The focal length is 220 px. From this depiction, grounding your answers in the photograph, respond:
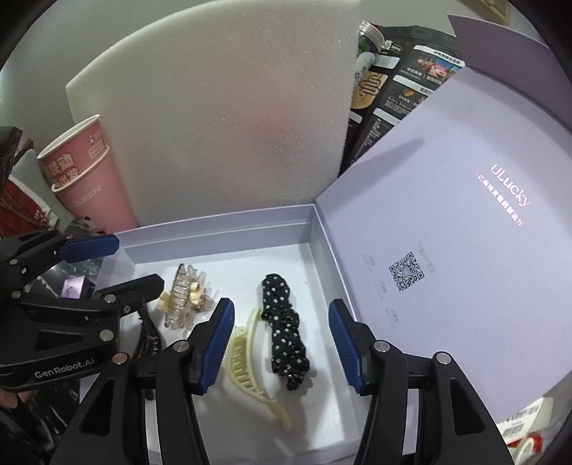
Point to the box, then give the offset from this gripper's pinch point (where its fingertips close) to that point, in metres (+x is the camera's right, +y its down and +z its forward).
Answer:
[221,229], offset (-0.063, -0.052, 0.089)

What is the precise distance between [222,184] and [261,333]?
0.146 m

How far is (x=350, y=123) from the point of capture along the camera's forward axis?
222mm

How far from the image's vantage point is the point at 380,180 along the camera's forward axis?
0.155 metres

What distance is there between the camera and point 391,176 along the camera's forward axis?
148 millimetres

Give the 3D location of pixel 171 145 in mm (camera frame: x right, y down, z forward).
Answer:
(-105, -94, 175)

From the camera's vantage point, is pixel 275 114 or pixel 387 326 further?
pixel 275 114

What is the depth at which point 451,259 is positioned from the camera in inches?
3.83

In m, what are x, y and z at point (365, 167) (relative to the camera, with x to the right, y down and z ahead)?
(0.072, -0.066, 0.172)

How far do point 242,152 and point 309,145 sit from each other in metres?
0.057

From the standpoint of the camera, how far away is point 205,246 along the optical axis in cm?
23.2

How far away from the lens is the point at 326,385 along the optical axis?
155 mm

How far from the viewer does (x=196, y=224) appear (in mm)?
208

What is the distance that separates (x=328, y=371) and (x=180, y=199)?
22.9cm

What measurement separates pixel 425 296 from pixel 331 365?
10.4cm

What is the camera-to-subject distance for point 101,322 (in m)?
0.077

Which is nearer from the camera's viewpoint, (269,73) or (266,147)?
(269,73)

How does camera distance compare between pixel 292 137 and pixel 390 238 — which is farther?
pixel 292 137
